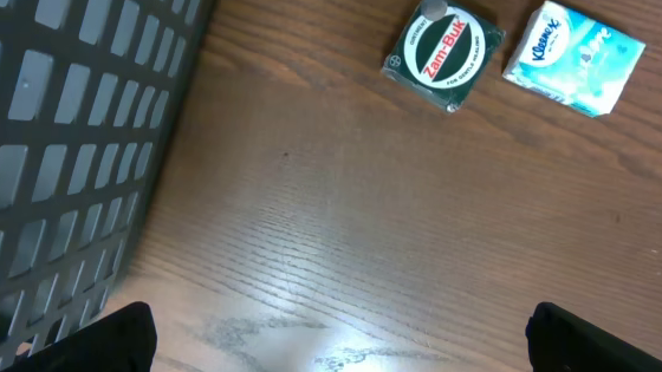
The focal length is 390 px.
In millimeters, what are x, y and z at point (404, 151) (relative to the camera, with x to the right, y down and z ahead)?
(57, -27, 298)

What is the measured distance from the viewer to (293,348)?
0.32 m

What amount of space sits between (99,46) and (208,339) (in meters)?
0.24

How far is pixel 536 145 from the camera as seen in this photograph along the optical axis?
11.44 inches

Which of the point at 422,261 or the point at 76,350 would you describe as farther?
the point at 422,261

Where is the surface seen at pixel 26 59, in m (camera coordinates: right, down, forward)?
(-0.107, -0.045, 0.136)

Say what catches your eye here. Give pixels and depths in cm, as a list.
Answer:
- round tin (441, 51): 26.4 cm

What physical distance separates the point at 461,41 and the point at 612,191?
166mm

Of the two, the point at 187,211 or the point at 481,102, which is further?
the point at 187,211

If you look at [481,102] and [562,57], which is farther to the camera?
[481,102]

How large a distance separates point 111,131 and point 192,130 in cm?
10.5

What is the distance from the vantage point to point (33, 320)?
200 millimetres

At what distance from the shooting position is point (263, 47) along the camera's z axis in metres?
0.30

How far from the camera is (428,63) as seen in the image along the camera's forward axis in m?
0.27

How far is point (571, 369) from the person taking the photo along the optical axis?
0.07 m

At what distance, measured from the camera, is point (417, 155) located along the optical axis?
29.8cm

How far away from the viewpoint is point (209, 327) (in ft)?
1.06

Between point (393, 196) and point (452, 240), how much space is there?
5.8 centimetres
